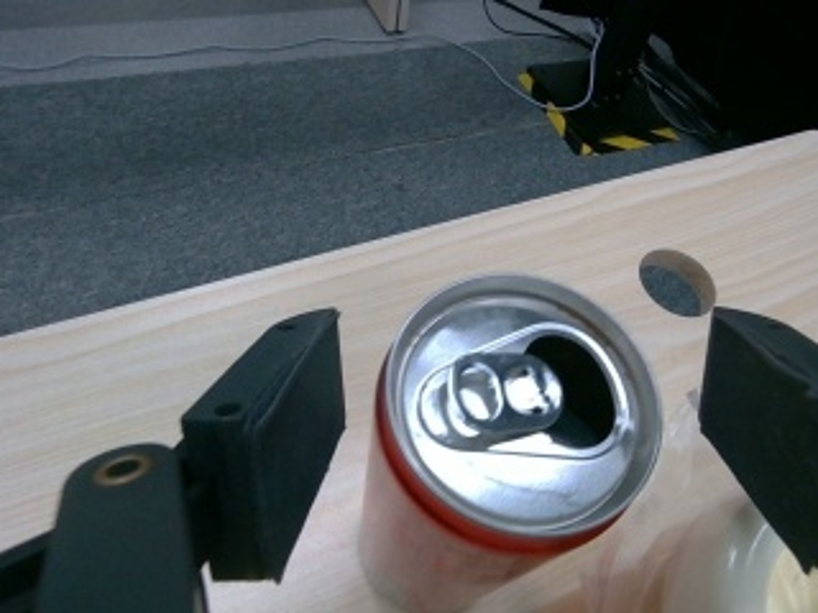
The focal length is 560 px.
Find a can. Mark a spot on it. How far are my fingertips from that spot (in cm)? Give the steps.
Where the fingertips would meet: at (530, 343), depth ~ 11.4 cm
Can: at (517, 420), depth ~ 10.4 cm
Forward = object depth - fingertip depth = 10.4 - 11.4 = -1.0 cm
Right of the fingertips ~ -0.3 cm
Down from the fingertips ~ 1.4 cm
Distance = sqrt(forward**2 + right**2 + down**2) = sqrt((-1.0)**2 + (-0.3)**2 + 1.4**2) = 1.7 cm
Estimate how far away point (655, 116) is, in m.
1.48
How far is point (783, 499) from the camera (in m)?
0.08
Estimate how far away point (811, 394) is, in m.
0.07
